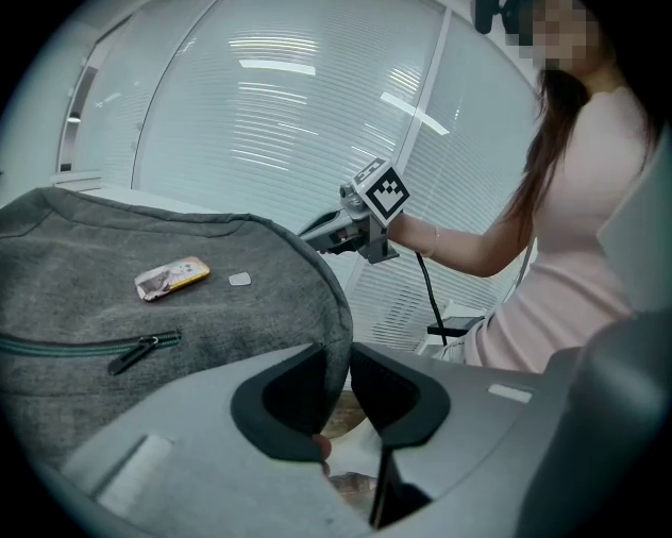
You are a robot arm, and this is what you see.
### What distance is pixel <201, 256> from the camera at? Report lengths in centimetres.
15.9 centimetres.

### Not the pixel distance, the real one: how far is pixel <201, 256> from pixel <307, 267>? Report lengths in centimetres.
13.1 centimetres.

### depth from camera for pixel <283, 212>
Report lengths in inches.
20.9 inches.

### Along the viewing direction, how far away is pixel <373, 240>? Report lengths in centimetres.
23.3 centimetres.

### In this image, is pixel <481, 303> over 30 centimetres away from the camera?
Yes.

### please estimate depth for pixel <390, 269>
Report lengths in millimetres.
649 millimetres.

